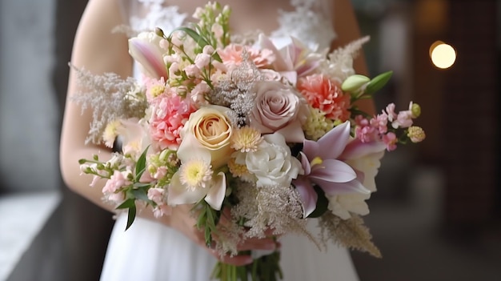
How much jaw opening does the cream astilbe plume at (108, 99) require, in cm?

7.9 cm

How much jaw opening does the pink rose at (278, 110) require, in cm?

8.1 cm

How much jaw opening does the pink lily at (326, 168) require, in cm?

11.4 cm

